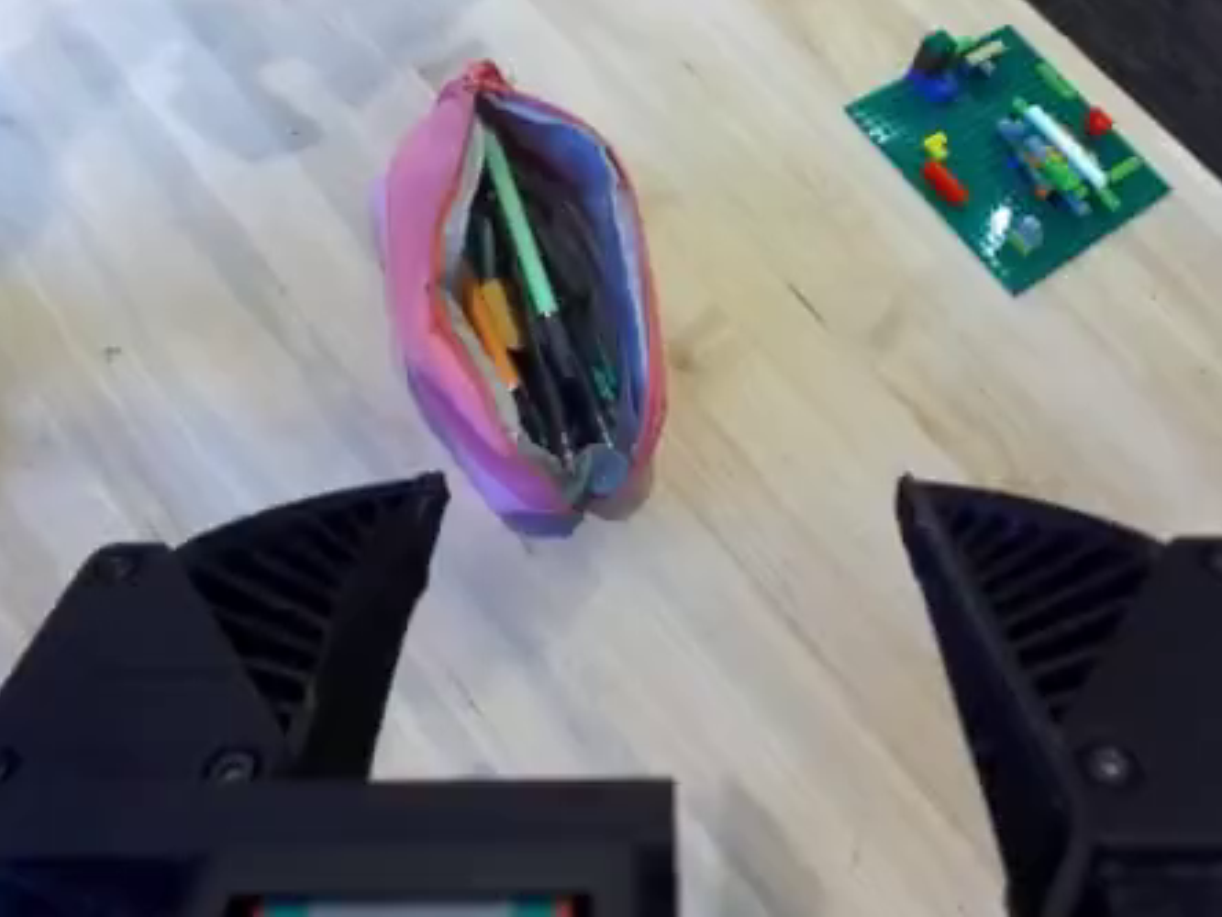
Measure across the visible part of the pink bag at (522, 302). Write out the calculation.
Real span ~ 22.6 cm
Endpoints: (477, 65), (566, 533)
Apparent span = sqrt((566 - 477)**2 + (533 - 65)**2) = 476 px
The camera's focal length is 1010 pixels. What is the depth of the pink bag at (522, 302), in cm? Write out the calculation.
Distance = focal length * real span / apparent span = 1010 * 22.6 / 476 = 48.0 cm
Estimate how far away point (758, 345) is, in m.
0.55
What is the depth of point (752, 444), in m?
0.52
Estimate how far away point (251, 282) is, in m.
0.51
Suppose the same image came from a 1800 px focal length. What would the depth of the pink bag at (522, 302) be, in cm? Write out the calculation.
Distance = focal length * real span / apparent span = 1800 * 22.6 / 476 = 85.5 cm
